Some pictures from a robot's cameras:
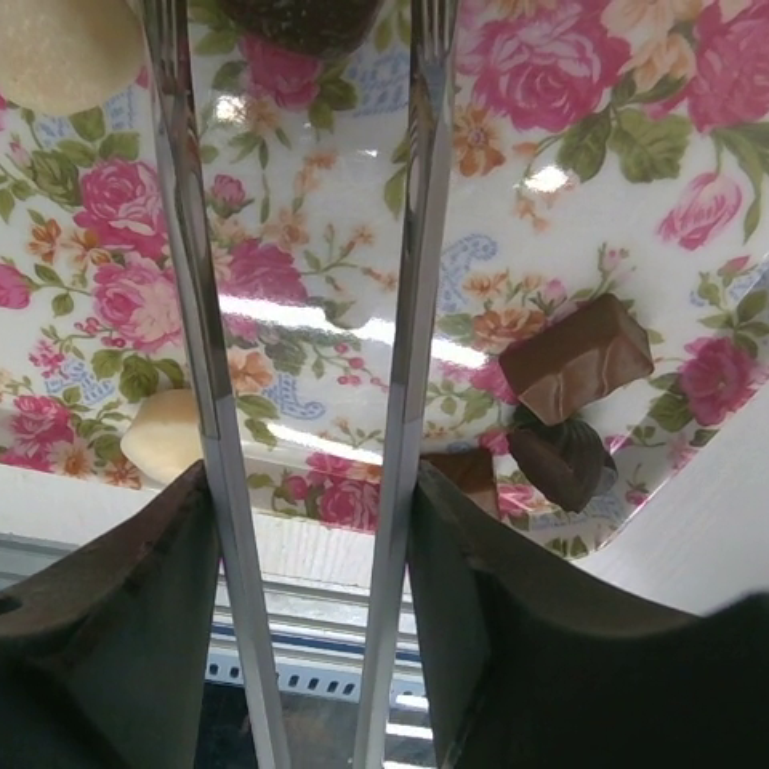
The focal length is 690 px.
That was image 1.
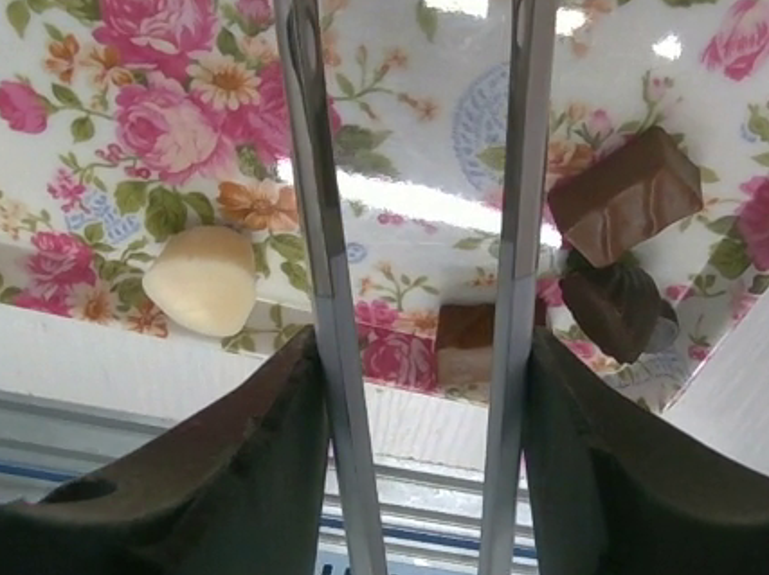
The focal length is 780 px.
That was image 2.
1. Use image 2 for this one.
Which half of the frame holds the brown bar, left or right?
right
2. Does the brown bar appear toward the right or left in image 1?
right
